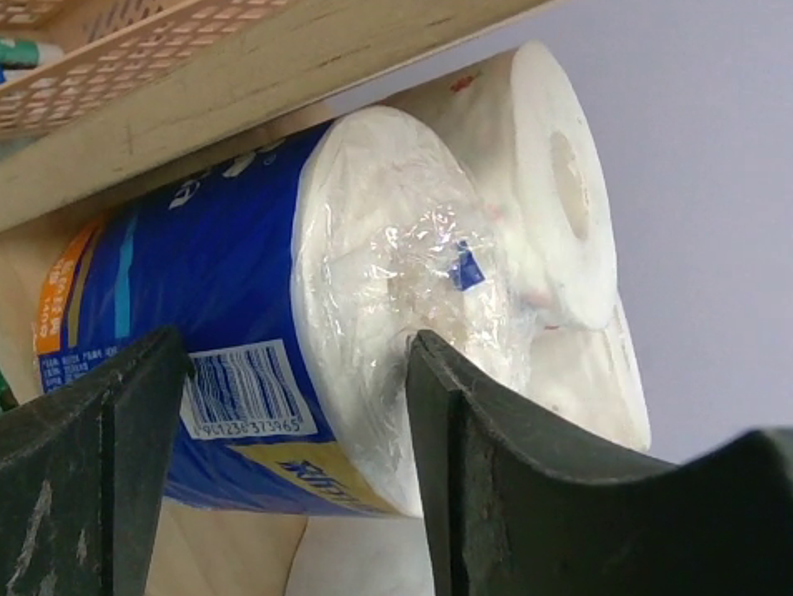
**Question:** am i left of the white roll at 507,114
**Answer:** Yes.

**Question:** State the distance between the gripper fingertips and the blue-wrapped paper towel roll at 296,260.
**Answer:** 2.5 centimeters.

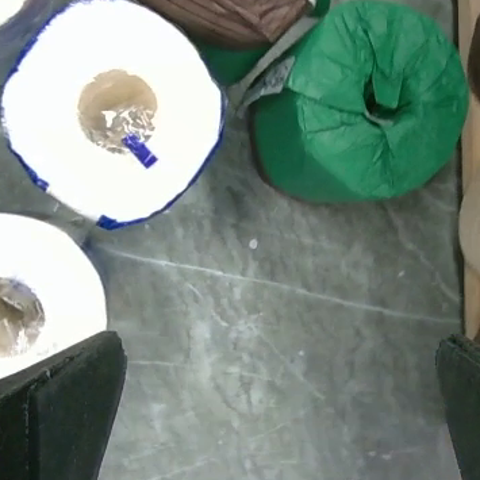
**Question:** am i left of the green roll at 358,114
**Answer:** Yes.

